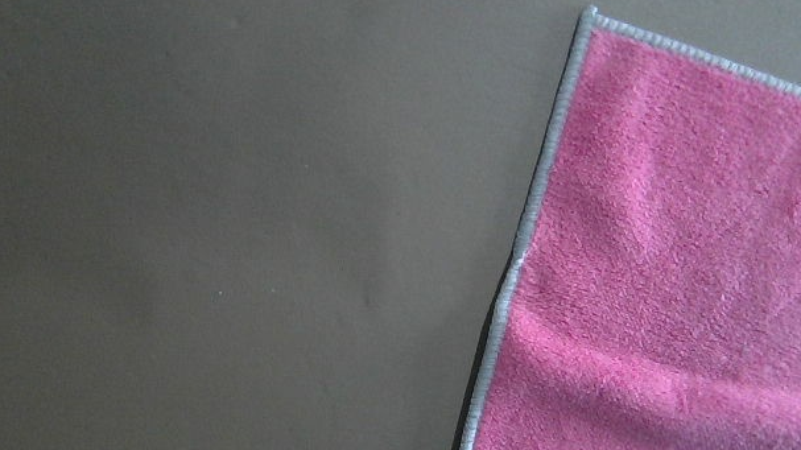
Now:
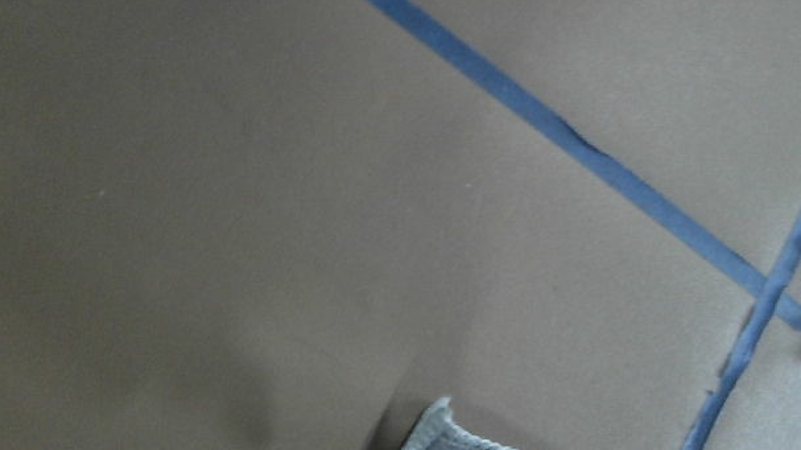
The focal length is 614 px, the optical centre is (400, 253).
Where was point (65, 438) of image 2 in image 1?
[378, 171]
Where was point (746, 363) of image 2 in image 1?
out of view
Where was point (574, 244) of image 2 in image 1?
out of view
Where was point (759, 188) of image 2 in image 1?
out of view
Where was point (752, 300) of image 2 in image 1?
out of view
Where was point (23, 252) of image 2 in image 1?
[309, 45]
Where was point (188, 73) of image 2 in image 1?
out of view
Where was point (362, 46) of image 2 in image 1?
out of view
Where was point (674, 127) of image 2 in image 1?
out of view
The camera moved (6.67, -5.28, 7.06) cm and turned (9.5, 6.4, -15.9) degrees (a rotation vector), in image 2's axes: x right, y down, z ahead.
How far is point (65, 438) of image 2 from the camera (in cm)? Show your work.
Match in image 1: (378, 171)
Lens distortion: small
With the camera's turn undone = (378, 171) rotated by (-9.5, -6.4, 15.9) degrees = (319, 259)
Shift in x = 319 - 65 = 254 px
Pixels from centre = 319 - 400 = -81 px
Depth = (focal length × move right - pixels from centre × move ahead) / shift = (614 × 6.67 - (-81) × 7.06) / 254 = (4095.38 - (-571.86)) / 254 = 4667.24 / 254 = 18.4 cm
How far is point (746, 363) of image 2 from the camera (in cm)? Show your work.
Match in image 1: out of view, so can't triangulate
Depth ≈ 24.6 cm
